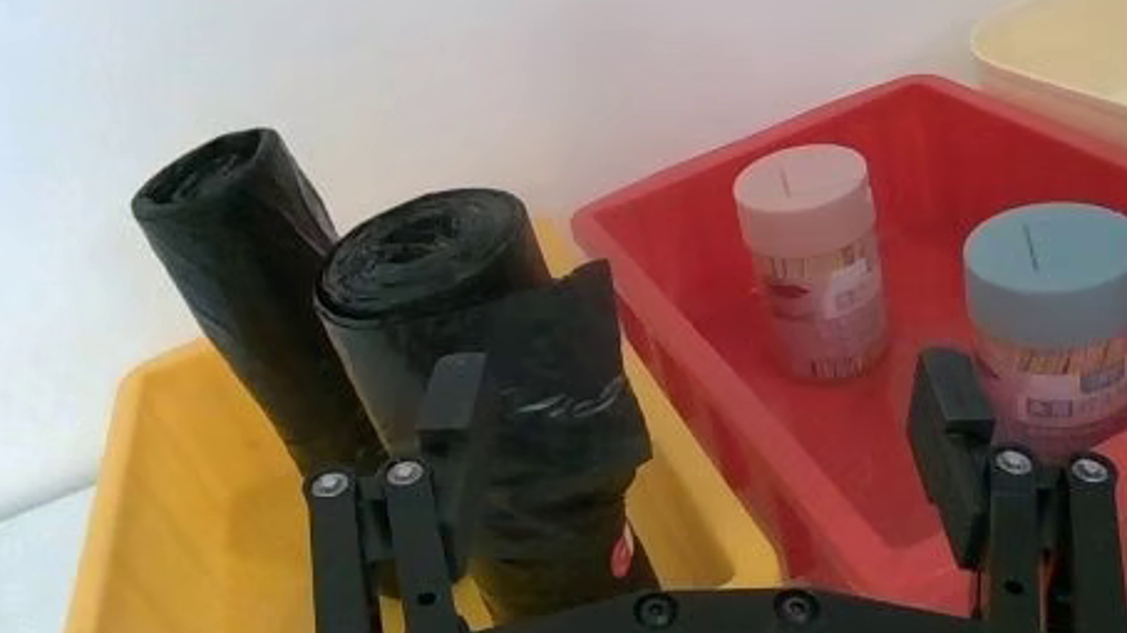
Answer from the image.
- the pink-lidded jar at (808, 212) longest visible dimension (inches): 3.9
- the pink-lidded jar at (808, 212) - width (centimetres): 4.8
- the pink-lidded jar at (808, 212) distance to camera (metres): 0.372
